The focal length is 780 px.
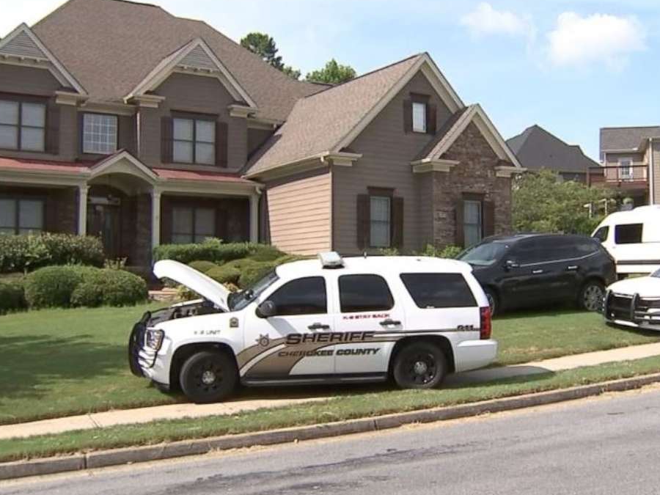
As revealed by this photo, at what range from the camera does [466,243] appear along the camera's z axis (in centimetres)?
2708

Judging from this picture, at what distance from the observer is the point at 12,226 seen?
25.7 m

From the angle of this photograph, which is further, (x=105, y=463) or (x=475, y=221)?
(x=475, y=221)

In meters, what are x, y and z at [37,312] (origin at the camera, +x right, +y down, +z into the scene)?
(-7.26, 1.62, 19.45)

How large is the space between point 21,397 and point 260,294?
3.45 m

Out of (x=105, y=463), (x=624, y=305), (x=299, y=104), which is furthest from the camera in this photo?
(x=299, y=104)

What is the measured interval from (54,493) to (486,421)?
4.98 meters

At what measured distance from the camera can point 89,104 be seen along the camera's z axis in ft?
89.8

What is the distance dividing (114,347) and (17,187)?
14.2 metres

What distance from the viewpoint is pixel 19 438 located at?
867 cm

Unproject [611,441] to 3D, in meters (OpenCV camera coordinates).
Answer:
(2.84, 1.96, 7.90)

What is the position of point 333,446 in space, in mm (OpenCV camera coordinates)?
(36, 2144, 8454)

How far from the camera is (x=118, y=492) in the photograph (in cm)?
694

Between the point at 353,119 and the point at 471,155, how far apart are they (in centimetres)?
442

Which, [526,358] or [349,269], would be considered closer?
[349,269]

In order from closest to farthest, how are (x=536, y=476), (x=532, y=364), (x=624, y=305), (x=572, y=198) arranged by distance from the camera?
(x=536, y=476) → (x=532, y=364) → (x=624, y=305) → (x=572, y=198)

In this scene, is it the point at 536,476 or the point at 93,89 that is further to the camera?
the point at 93,89

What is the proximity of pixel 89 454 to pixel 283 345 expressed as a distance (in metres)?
3.15

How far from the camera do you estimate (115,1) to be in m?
33.3

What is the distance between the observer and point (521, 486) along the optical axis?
20.7ft

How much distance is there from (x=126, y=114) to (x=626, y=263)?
1782 cm

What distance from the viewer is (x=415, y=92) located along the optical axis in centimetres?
2710

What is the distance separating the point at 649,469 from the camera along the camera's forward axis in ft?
22.0
